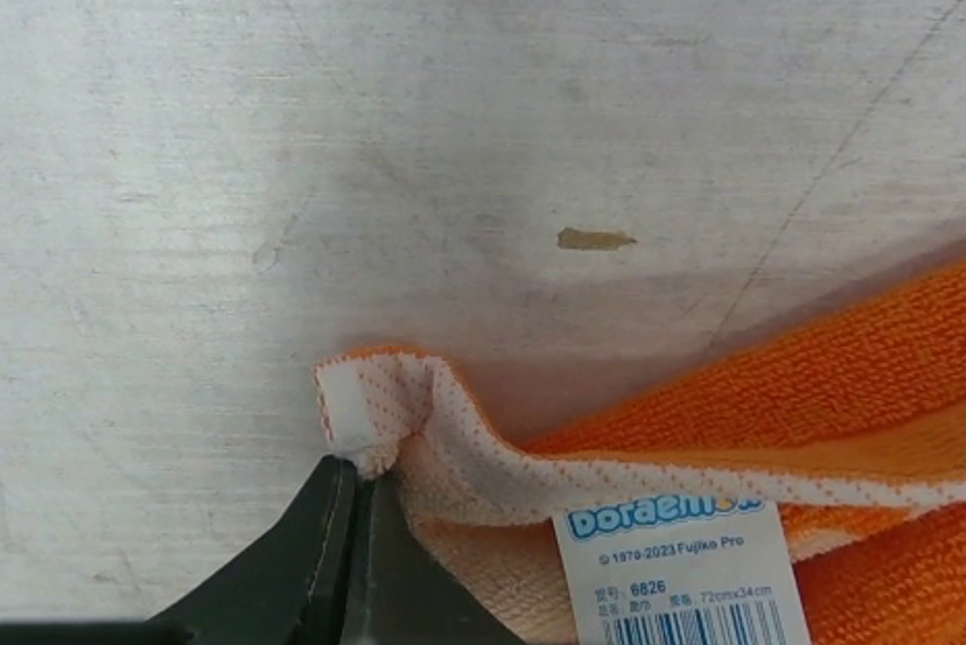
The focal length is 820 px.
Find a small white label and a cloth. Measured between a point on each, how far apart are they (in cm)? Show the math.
Small white label: at (672, 571), depth ≈ 12.8 cm
Cloth: at (894, 422), depth ≈ 13.1 cm
Gap in the image plane ≈ 4.4 cm
Depth gap = 13.1 - 12.8 = 0.3 cm
Distance = sqrt(gap in the image plane^2 + depth gap^2) = sqrt(4.4^2 + 0.3^2) = 4.4 cm
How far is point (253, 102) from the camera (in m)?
0.125
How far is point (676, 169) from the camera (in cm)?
12.8
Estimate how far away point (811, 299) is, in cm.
13.8
